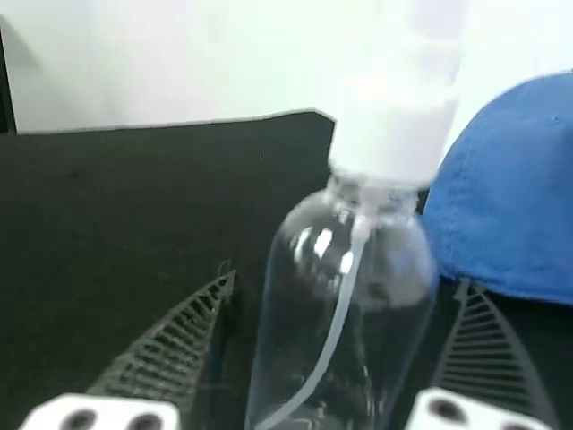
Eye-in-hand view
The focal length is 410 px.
Which one is closer up, the point at 269,86 or the point at 513,291?
Answer: The point at 513,291 is the nearer one.
What is the Euclidean distance between the point at 269,86 and the point at 513,291 in millimetres?
Answer: Best guess: 461 mm.
Quick one: depth of the point at 247,69 in millimetres?
Answer: Roughly 615 mm from the viewpoint.
Which one's further back, the point at 132,380 or the point at 86,250?
Answer: The point at 86,250 is further away.
Please tell me the depth of the point at 113,272 as seen from the camera. Measure in millimetres.
Answer: It's roughly 196 mm from the lens.
